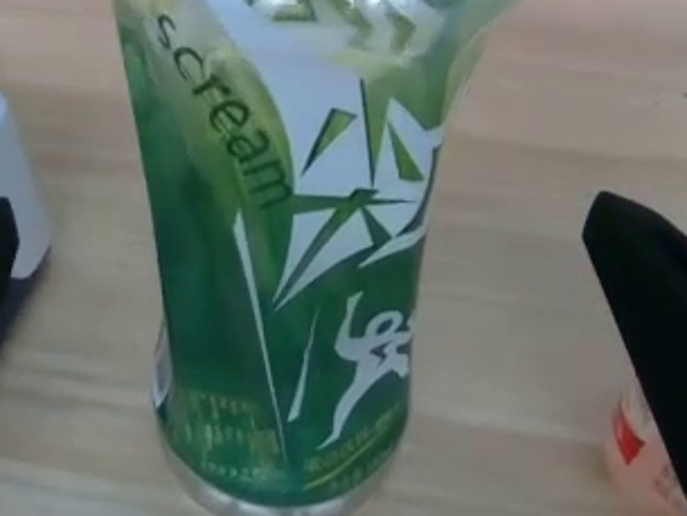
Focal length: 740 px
Depth ordering question: the surface at x=514, y=172 in front of the surface at x=665, y=3 relative to the camera?
Yes
The surface at x=61, y=325 is how far from the camera? A rough figure will do. Tell me briefly.
The surface at x=61, y=325 lies at roughly 24 cm from the camera.
Could you estimate how much farther the surface at x=16, y=79 is from the camera than the surface at x=498, y=458? A rough figure will do. Tell me briefly.
The surface at x=16, y=79 is farther from the camera than the surface at x=498, y=458 by 10 cm.
What is the distance between the surface at x=555, y=64 and the surface at x=514, y=172, measured point to point? A rough figure will do. Tell me briefly.
The Euclidean distance from the surface at x=555, y=64 to the surface at x=514, y=172 measures 8 cm.
What is the distance between the camera and the surface at x=555, y=64? A rough figure will do. Tell me briefly.
The distance from the camera to the surface at x=555, y=64 is 36 cm.
Depth estimate for the surface at x=471, y=176, please. A rough figure will do. Tell me briefly.
The surface at x=471, y=176 sits 30 cm from the camera.
